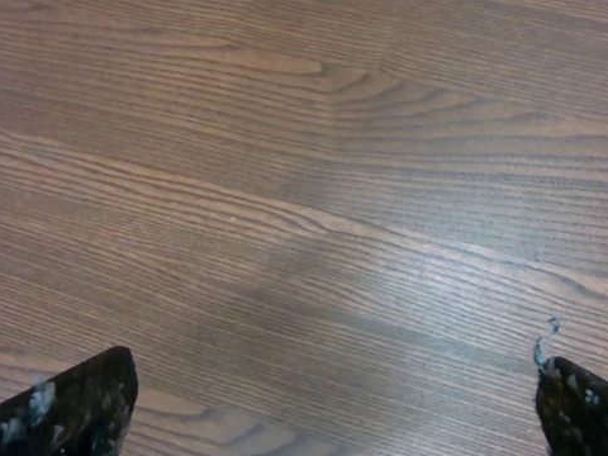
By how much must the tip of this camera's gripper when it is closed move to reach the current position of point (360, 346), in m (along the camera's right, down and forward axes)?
(0.034, 0.053, 0.205)

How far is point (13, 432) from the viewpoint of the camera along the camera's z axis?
6.5 centimetres

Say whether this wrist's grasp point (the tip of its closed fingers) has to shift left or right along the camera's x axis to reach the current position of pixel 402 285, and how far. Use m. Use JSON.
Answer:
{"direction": "right", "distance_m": 0.066}

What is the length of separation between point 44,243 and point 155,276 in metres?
0.099

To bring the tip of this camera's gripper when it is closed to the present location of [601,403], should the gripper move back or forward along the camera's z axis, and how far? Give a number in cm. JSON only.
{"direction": "back", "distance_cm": 2.6}

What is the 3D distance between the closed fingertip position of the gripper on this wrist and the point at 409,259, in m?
0.224

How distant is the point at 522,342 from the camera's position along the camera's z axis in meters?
0.284

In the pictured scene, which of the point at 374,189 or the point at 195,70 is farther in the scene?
the point at 195,70

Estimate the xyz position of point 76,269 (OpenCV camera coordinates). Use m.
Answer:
(-0.180, 0.033, 0.344)

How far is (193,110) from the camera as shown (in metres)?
0.355

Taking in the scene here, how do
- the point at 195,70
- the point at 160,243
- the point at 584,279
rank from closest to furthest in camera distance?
the point at 584,279 < the point at 160,243 < the point at 195,70

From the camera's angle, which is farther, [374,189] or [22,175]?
[22,175]

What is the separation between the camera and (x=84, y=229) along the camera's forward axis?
0.350 meters

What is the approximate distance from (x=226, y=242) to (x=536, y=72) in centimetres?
28.6

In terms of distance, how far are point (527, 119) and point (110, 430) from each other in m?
0.338

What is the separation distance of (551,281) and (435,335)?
3.76 inches

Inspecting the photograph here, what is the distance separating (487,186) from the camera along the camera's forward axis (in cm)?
30.7

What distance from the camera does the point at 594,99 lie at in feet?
1.008

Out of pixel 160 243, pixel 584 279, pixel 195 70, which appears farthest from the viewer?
pixel 195 70

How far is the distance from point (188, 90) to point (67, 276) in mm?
180

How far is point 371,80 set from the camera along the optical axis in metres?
0.338

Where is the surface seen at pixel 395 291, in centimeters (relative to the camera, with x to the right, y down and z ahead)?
(6.9, 4.8, 30.3)

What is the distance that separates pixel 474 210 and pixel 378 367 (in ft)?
0.455

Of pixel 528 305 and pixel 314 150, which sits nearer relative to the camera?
pixel 528 305

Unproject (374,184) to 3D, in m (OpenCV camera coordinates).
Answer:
(0.056, -0.034, 0.321)

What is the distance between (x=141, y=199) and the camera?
347 mm

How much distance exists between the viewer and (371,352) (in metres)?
0.298
